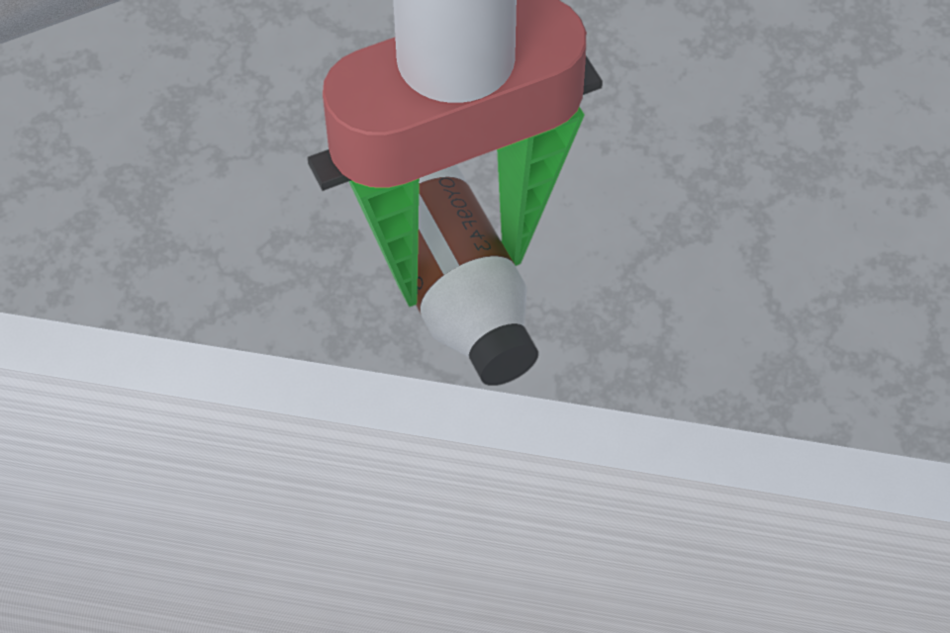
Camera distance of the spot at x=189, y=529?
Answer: about 0.674 m
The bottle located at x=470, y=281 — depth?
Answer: about 0.868 m
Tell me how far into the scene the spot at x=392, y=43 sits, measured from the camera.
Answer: about 0.773 m
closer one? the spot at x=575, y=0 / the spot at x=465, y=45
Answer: the spot at x=465, y=45
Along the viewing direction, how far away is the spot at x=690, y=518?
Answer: about 0.596 m
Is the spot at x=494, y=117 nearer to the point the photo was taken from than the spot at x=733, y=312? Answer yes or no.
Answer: yes
